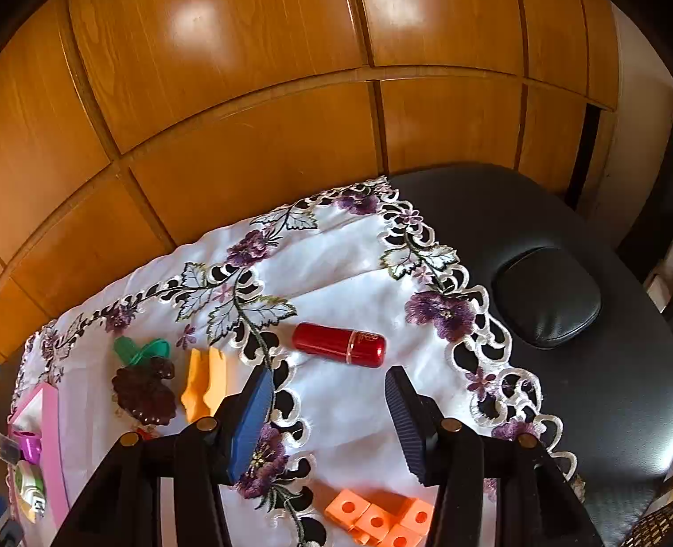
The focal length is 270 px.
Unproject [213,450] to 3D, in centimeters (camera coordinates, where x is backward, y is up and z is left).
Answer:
(-6.1, -5.0, 3.6)

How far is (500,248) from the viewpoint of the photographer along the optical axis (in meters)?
0.267

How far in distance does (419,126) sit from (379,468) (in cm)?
47.8

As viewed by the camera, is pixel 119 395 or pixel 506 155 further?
pixel 506 155

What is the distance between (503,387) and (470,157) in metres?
0.473

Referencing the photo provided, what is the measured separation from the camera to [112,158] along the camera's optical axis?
0.268 metres

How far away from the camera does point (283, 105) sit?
0.326 m

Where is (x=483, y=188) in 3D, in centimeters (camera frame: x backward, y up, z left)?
(-34.8, 13.0, -21.6)

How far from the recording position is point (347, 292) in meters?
0.249

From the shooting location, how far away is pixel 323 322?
0.765 ft

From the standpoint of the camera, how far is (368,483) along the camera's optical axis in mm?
137

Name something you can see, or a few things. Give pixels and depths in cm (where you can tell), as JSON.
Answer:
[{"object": "black padded table", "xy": [600, 388]}, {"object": "orange studded block", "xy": [381, 521], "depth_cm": 10.5}, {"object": "red cylinder", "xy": [338, 344], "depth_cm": 19.4}, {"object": "cushioned plug", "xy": [548, 294], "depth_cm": 21.5}]

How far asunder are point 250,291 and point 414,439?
0.234 meters

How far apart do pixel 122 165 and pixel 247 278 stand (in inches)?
10.65

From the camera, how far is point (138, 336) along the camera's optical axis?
25.3cm

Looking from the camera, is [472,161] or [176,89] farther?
[472,161]

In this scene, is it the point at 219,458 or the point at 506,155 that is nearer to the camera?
the point at 219,458

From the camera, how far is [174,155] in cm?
31.3
